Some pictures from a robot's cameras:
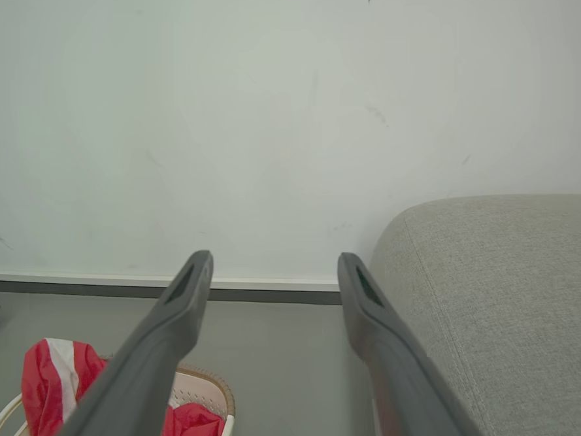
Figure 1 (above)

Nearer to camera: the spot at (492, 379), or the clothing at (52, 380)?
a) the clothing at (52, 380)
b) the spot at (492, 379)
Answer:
b
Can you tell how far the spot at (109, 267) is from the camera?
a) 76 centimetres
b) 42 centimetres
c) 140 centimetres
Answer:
a
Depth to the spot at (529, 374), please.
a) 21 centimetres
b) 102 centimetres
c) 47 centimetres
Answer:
a
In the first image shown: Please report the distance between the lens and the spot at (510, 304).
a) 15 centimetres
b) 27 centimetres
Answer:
b
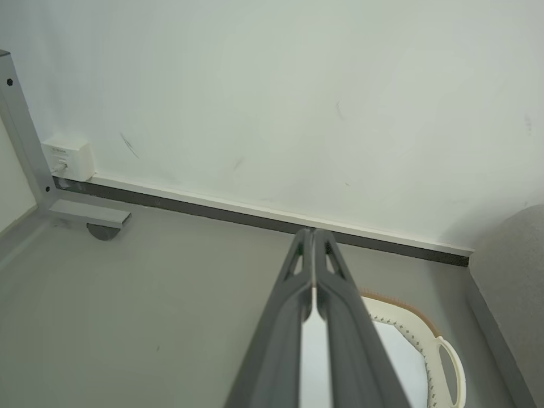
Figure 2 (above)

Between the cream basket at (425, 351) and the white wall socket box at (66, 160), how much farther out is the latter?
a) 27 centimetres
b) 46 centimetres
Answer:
a
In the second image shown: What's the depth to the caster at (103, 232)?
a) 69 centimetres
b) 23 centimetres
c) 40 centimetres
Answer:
a
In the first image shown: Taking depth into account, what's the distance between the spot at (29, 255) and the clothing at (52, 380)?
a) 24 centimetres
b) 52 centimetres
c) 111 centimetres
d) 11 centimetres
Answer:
b
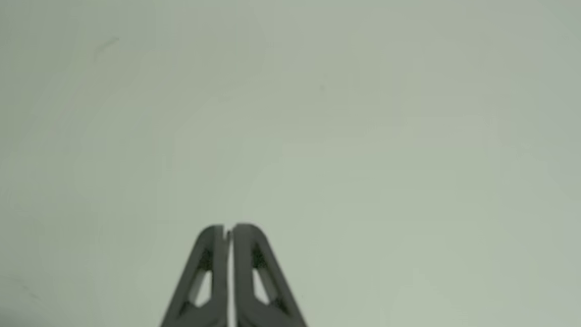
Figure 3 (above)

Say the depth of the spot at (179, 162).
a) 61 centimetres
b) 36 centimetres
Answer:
a
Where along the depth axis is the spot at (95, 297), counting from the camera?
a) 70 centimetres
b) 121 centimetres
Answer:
a
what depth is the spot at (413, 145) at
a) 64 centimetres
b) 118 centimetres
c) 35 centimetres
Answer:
a
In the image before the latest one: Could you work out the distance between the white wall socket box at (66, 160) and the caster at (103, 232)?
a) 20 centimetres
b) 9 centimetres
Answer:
a
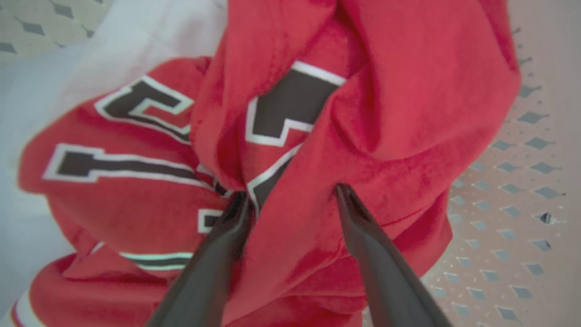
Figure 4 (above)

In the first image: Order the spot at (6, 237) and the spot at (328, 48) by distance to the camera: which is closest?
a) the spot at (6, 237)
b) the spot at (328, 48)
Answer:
b
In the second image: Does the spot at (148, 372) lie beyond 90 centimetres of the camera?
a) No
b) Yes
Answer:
a
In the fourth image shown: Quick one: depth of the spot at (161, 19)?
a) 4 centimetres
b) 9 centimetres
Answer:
b
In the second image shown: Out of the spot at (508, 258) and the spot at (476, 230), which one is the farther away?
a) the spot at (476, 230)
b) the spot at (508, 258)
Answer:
a
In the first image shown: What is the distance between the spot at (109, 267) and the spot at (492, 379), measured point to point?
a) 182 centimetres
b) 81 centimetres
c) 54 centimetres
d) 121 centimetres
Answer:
b
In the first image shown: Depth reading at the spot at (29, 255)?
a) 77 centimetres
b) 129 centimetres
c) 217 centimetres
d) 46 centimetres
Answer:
a
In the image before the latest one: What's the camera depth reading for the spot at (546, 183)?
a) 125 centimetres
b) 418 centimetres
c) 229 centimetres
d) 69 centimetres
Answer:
d
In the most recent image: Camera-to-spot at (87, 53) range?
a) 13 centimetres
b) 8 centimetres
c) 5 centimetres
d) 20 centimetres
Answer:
b
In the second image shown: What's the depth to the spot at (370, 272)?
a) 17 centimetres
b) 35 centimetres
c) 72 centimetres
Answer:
c
